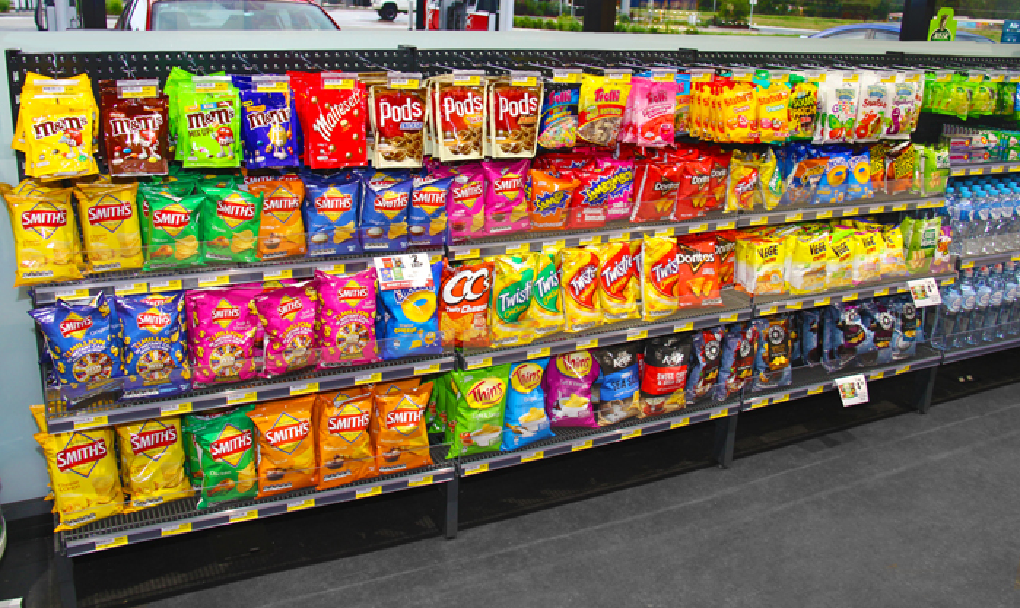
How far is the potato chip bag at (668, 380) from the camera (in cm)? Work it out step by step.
Edges: (669, 335), (661, 414)
Real size ~ 36.4 cm
Apparent size = sqrt((669 - 661)**2 + (414 - 335)**2) = 79 px
Focal length ~ 750 px
Distance from the camera = focal length * real size / apparent size = 750 * 36.4 / 79 = 345.6 cm
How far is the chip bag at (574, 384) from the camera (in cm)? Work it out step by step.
Edges: (571, 352), (571, 427)
Real size ~ 32.9 cm
Apparent size = 427 - 352 = 75 px
Distance from the camera = focal length * real size / apparent size = 750 * 32.9 / 75 = 329.0 cm
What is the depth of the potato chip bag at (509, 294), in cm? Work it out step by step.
Edges: (514, 253), (511, 345)
Real size ~ 38.0 cm
Apparent size = sqrt((514 - 511)**2 + (345 - 253)**2) = 92 px
Distance from the camera = focal length * real size / apparent size = 750 * 38.0 / 92 = 309.8 cm
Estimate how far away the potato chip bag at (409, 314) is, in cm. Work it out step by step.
Edges: (431, 257), (430, 354)
Real size ~ 37.4 cm
Apparent size = sqrt((431 - 430)**2 + (354 - 257)**2) = 97 px
Distance from the camera = focal length * real size / apparent size = 750 * 37.4 / 97 = 289.2 cm
